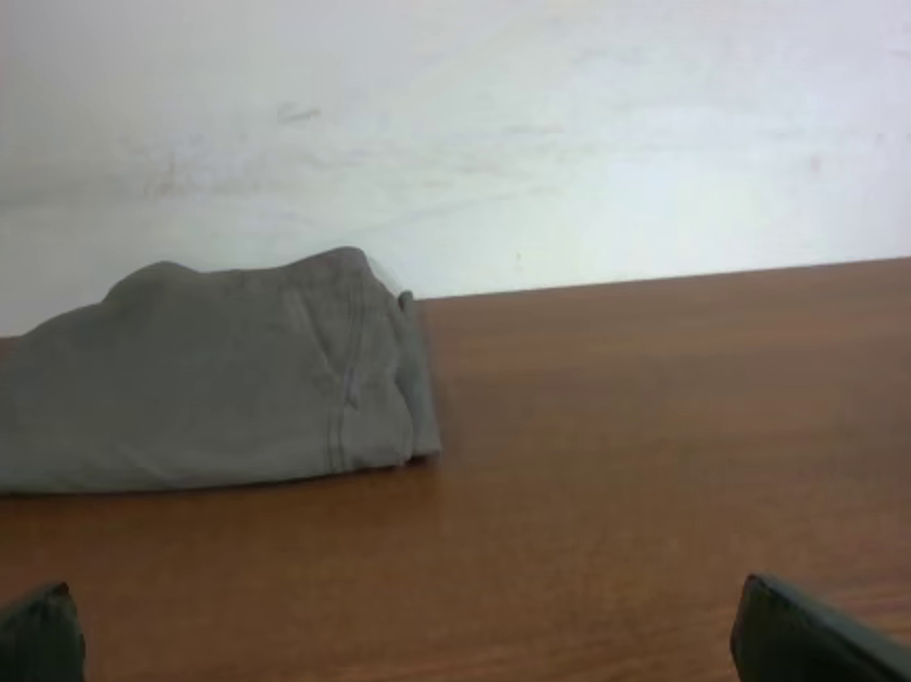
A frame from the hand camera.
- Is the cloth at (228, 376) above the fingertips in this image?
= yes
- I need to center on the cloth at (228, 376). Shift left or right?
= left
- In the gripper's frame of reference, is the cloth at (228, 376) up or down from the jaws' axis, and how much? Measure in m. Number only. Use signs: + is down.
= 0.130
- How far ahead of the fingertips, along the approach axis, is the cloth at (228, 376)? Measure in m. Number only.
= 0.344
